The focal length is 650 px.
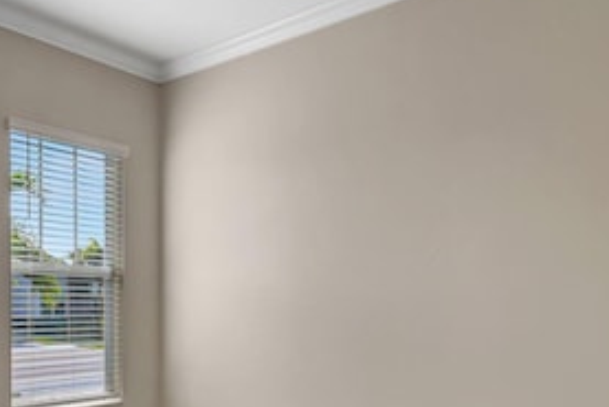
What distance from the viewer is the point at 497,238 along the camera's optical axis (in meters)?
3.19

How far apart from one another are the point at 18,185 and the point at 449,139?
239 centimetres

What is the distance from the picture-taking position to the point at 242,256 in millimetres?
4081

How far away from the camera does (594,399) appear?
2844 millimetres

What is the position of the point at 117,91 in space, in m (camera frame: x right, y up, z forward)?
(-1.27, 0.74, 4.36)

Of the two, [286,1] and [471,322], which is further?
[286,1]

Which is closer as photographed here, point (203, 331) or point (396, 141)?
point (396, 141)

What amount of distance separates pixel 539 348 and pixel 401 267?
0.78 meters

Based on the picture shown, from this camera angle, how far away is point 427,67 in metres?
3.51

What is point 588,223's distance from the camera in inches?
117

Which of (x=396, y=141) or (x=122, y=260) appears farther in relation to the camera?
(x=122, y=260)

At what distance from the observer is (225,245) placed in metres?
4.18

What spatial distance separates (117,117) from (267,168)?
3.67ft

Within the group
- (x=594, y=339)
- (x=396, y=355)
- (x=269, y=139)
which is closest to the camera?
(x=594, y=339)

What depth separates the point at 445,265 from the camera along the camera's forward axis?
3.33 m

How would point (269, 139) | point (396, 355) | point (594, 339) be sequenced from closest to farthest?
point (594, 339) < point (396, 355) < point (269, 139)

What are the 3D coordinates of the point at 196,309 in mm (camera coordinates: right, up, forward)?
(-733, -714, 4272)

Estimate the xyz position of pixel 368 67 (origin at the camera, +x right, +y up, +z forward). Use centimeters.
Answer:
(32, 71, 372)

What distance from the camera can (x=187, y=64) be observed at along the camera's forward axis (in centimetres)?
451

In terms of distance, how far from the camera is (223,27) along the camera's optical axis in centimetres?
409

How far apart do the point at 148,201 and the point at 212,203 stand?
1.72 ft

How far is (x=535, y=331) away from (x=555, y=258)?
0.33 m

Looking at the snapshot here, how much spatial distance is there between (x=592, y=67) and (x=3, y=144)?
2.95m
